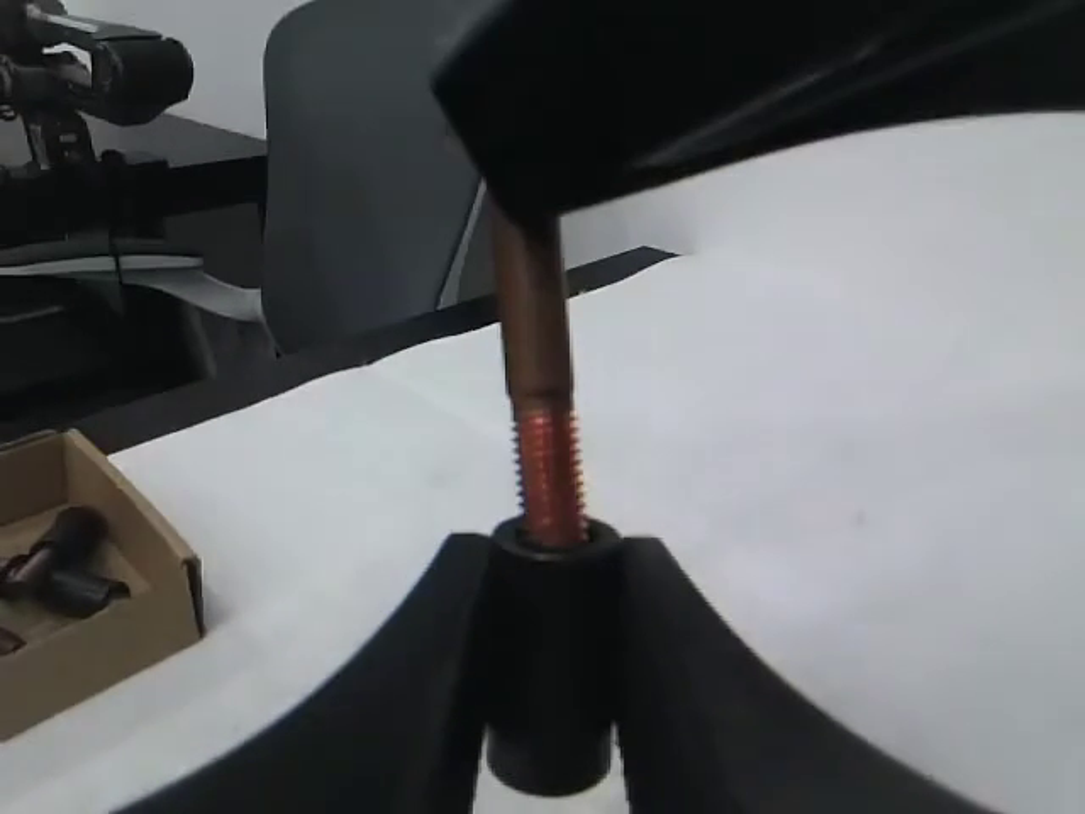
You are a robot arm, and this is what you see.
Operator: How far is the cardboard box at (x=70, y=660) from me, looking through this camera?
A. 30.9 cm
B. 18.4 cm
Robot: A
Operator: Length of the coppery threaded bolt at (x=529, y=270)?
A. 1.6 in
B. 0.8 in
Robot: A
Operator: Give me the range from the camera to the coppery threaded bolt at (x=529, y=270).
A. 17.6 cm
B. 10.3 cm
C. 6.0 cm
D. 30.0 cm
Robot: B
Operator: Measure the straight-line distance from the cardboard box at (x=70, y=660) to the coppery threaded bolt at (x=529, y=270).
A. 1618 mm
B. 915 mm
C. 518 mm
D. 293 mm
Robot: D
